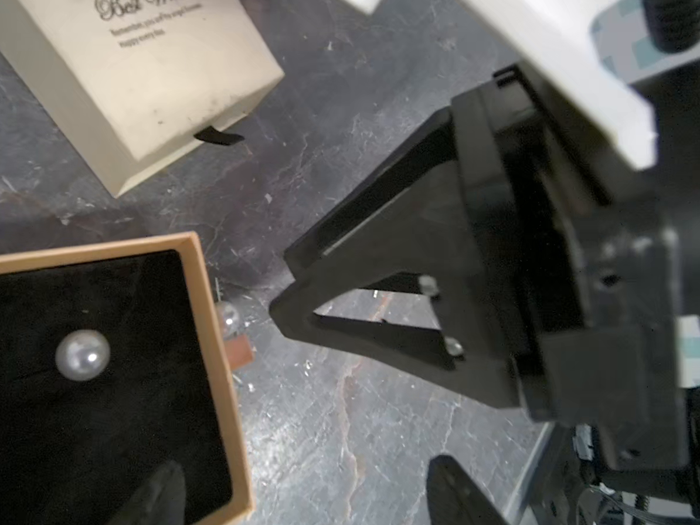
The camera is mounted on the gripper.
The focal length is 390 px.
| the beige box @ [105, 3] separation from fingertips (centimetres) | 14.6 |
